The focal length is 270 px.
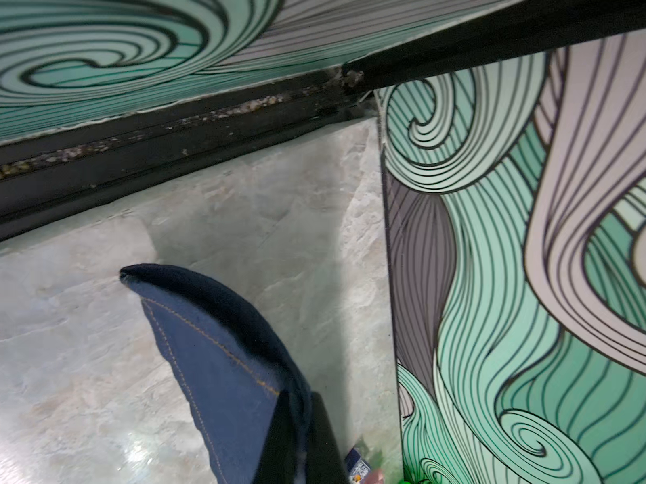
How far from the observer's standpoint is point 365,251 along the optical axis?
0.352m

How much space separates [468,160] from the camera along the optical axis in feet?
0.955

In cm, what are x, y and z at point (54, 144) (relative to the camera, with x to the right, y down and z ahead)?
(-19.4, -6.6, 17.9)

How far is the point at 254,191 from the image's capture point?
0.235 meters

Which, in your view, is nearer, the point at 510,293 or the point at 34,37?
the point at 34,37

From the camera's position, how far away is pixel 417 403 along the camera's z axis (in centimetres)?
53.3

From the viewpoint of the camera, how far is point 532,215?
270 millimetres

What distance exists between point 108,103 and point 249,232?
0.130 metres

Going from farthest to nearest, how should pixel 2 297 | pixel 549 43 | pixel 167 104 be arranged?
1. pixel 167 104
2. pixel 549 43
3. pixel 2 297

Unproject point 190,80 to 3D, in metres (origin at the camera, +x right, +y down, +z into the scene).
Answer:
(-0.077, -0.087, 0.151)

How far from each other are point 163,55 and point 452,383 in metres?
0.512

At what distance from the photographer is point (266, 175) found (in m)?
0.239

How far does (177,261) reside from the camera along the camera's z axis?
0.207 metres

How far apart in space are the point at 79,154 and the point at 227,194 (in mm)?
115

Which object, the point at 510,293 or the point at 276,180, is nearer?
the point at 276,180

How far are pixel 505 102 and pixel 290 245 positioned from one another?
0.721 ft

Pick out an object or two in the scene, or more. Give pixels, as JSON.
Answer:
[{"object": "leg hem", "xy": [208, 343]}]

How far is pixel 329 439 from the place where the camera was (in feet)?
0.229
